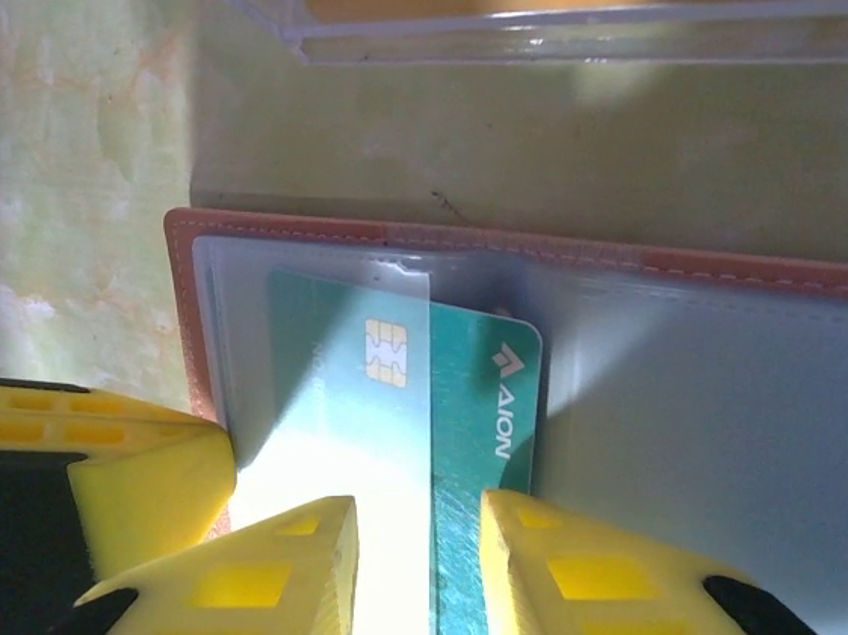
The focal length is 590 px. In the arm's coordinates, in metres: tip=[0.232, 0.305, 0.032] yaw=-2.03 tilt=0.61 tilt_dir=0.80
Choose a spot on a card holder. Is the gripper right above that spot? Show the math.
Card holder: at (714, 392)
Where the gripper would land: (456, 484)
Offset right in the picture ≈ 0.037 m
Offset up in the picture ≈ 0.024 m
Picture right, in the arm's axes = (cos(yaw), sin(yaw)) = (cos(-2.03), sin(-2.03)) = (-0.443, -0.896)
Picture up, in the arm's axes = (-sin(yaw), cos(yaw)) = (0.896, -0.443)
Move = offset right × picture right + offset up × picture up = 0.037 × (-0.443, -0.896) + 0.024 × (0.896, -0.443) = (0.005, -0.044) m
Target = tip + move = (0.232, 0.305) + (0.005, -0.044) = (0.237, 0.261) m
Distance to move = √(0.005² + (-0.044)²) = 0.044 m
Lined up (within 0.02 m)? 0.044 ≥ 0.02, so no
